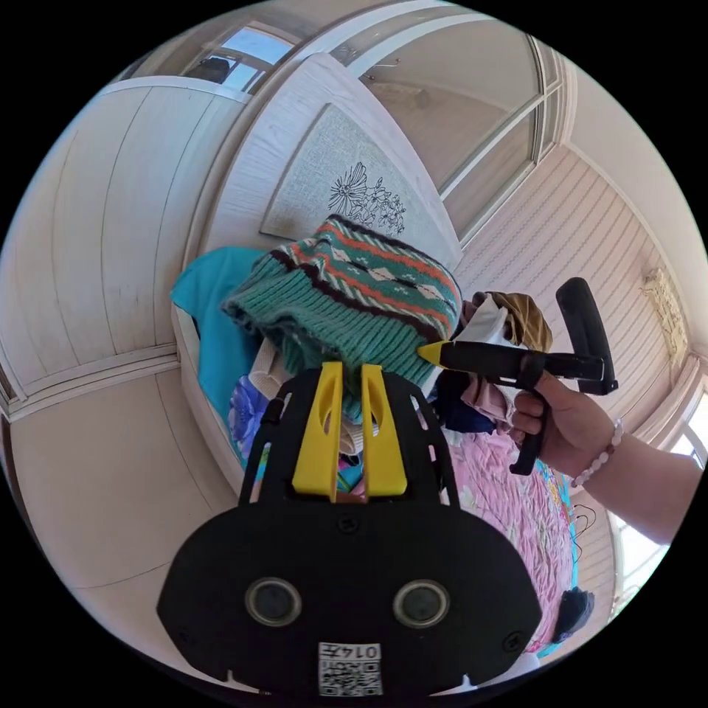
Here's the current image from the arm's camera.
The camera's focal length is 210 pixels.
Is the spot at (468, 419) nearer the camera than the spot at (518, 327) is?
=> no
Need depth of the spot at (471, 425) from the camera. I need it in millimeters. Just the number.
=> 468
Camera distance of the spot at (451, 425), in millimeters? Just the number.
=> 467
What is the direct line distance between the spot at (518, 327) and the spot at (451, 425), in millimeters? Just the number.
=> 290
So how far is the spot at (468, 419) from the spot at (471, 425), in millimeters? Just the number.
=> 18
